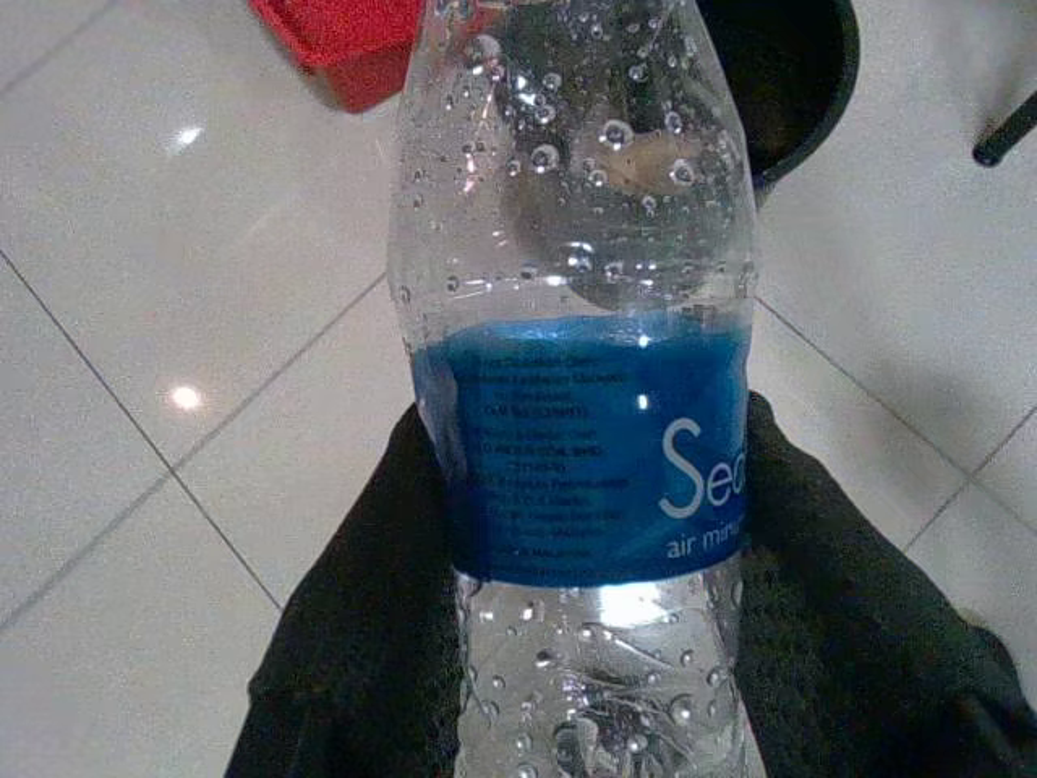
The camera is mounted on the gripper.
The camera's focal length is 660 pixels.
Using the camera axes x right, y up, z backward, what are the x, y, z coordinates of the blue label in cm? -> (0.7, -0.5, -6.8)
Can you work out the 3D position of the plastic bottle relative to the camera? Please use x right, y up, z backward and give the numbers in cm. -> (0.6, 2.0, -7.6)
